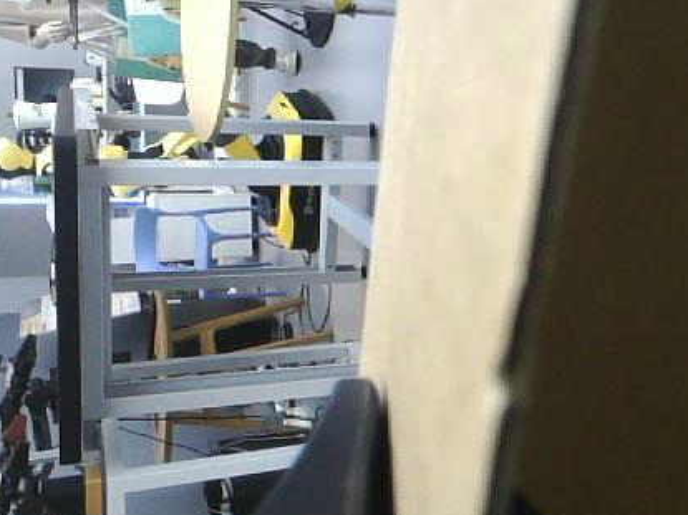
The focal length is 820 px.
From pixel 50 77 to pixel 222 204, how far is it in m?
2.224

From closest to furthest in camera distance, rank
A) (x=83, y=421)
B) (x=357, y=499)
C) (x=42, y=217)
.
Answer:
1. (x=357, y=499)
2. (x=83, y=421)
3. (x=42, y=217)

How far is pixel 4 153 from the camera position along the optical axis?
3.199m

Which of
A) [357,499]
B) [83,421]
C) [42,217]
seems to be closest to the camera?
[357,499]

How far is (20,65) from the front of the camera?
209.90 inches

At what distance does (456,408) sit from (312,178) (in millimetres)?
1897

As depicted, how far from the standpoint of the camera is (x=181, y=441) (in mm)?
3115

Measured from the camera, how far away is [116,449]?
206.4 cm

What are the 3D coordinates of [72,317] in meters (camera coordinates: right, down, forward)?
(-0.576, 0.125, 1.792)

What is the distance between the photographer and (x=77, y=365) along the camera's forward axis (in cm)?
182.1

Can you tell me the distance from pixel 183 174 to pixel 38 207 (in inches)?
162.72

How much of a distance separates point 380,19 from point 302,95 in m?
0.794

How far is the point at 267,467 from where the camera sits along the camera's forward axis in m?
2.085

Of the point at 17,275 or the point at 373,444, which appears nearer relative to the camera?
the point at 373,444

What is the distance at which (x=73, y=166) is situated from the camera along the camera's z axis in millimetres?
1703

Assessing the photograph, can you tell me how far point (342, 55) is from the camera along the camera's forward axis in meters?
3.223

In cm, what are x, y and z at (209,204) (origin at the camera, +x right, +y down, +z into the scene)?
(-62.4, -24.9, 385.3)

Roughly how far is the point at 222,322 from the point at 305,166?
1.752 meters

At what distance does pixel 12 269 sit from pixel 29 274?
108mm

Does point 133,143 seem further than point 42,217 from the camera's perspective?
No

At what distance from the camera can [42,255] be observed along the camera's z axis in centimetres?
572.3

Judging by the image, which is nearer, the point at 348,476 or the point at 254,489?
the point at 348,476

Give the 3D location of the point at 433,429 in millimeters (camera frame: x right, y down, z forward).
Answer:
(10, 19, 89)
